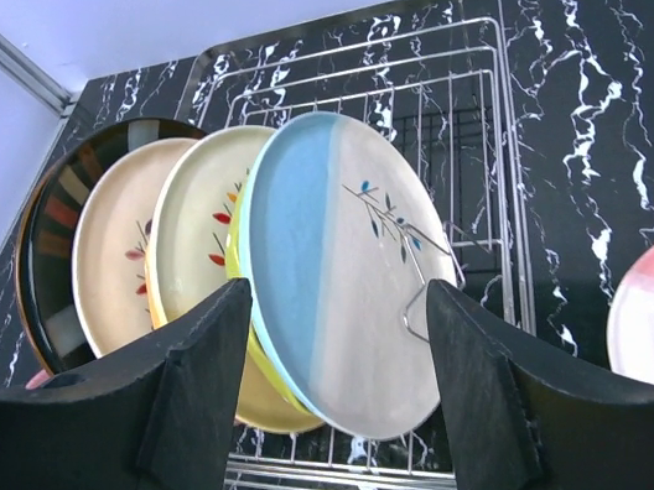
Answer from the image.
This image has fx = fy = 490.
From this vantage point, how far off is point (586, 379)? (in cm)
7.3
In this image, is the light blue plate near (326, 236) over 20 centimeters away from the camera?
Yes.
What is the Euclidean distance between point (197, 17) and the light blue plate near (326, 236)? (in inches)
20.1
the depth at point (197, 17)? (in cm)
65.7
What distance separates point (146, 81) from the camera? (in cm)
73.5
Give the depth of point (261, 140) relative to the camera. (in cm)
34.3
